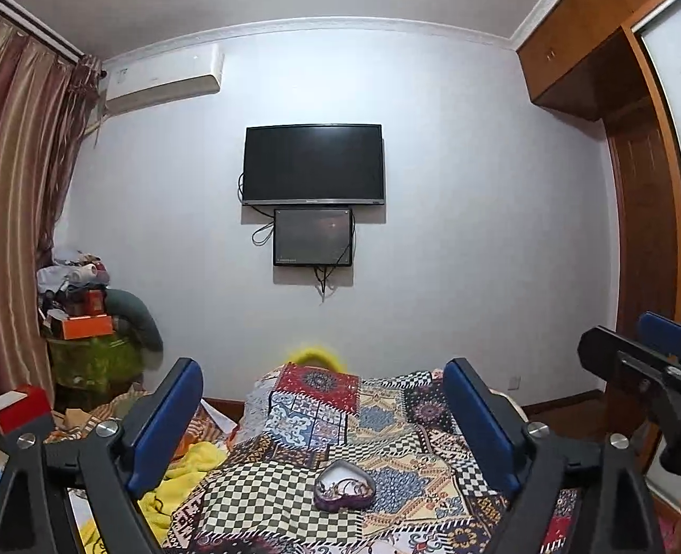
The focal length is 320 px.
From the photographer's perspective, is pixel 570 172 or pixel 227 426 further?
pixel 570 172

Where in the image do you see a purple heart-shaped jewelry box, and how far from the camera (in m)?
(344,493), 0.436 m

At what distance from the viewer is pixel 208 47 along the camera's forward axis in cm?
147.4

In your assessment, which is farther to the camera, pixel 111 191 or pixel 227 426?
pixel 111 191

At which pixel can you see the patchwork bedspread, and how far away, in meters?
[270,503], 0.402 meters

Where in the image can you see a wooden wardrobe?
(649, 250)

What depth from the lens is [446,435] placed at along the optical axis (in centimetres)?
68.0

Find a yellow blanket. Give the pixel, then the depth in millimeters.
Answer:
(186, 472), 540 millimeters

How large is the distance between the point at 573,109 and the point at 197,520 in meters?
2.688

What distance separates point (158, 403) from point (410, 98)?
193.7 cm

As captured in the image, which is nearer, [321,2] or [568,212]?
[321,2]

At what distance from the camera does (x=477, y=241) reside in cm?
167.3

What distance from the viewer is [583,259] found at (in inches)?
66.38

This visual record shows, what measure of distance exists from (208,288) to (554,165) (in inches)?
88.63

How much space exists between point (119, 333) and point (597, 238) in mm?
2989

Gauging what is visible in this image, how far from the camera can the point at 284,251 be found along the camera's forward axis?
1586mm

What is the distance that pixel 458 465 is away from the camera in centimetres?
51.2

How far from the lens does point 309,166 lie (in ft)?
5.170

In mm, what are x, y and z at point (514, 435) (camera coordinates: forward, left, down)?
(83, -56, 50)

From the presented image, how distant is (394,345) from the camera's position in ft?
5.563

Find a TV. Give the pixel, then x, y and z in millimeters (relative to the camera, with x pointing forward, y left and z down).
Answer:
(313, 164), at (1576, 134, -575)

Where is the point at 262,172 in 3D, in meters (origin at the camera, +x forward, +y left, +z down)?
(1.573, 0.399, -0.536)
